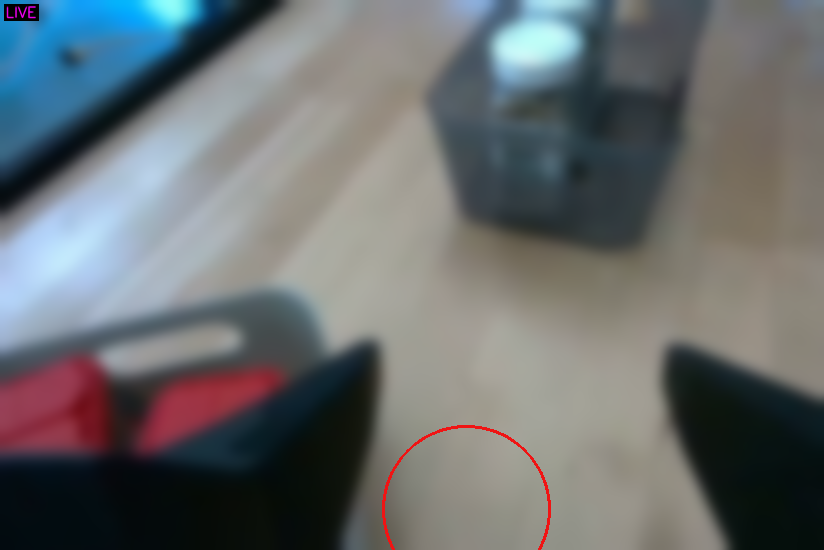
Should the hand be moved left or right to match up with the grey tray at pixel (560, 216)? Right
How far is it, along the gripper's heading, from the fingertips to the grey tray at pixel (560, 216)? ~186 millimetres
